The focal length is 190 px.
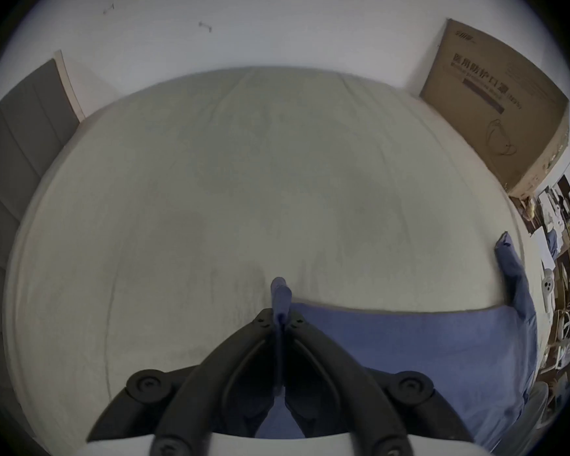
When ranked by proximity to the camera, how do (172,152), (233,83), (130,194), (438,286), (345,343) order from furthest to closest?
1. (233,83)
2. (172,152)
3. (130,194)
4. (438,286)
5. (345,343)

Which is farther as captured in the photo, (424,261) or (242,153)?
(242,153)

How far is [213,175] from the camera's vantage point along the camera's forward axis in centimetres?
18.3

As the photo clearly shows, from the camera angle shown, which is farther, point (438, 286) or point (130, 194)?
point (130, 194)

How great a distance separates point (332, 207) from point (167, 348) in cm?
18.8

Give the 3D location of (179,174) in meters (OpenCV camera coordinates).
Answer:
(-0.118, -0.061, 0.182)

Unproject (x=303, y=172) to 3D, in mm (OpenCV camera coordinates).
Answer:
(20, -59, 194)

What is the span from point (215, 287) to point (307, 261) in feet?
0.243

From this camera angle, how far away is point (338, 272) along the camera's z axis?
143 millimetres

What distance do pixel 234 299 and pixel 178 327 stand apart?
50 millimetres

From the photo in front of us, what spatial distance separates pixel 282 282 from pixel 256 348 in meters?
0.072

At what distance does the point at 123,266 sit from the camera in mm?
126

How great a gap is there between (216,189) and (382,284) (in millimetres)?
177

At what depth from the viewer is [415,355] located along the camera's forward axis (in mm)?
110

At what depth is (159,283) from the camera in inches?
4.89

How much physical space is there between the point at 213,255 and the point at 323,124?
9.58 inches

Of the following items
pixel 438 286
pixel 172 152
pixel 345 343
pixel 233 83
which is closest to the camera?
pixel 345 343

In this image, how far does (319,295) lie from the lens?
0.133 m

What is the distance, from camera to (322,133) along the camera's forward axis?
0.784 feet

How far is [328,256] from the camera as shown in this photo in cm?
14.9

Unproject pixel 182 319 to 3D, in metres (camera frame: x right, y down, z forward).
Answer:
(-0.076, 0.068, 0.114)

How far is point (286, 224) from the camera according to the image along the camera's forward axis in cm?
16.1

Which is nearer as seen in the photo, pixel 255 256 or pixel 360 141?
pixel 255 256
